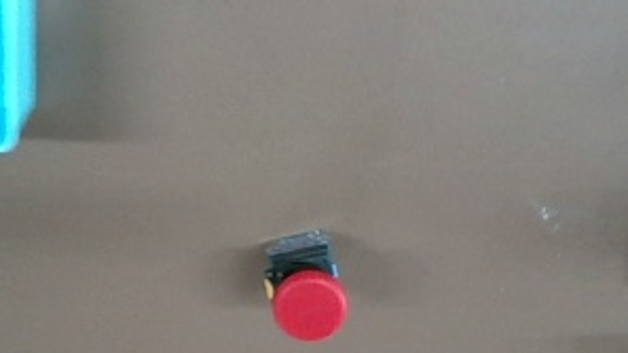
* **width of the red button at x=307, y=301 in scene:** 38 millimetres
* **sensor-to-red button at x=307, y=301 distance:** 422 millimetres
